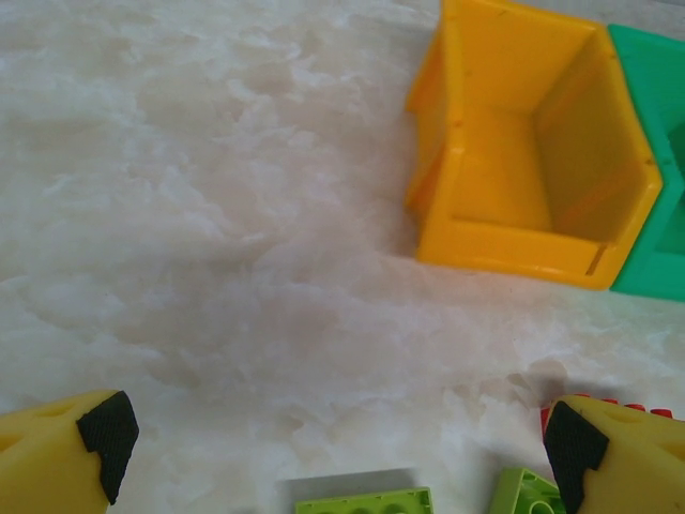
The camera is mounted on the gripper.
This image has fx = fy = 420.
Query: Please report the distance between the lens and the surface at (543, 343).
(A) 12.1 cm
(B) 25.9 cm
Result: B
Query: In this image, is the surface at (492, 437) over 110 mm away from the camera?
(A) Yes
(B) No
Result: A
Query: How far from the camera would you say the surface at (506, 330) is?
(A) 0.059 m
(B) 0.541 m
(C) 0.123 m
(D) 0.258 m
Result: D
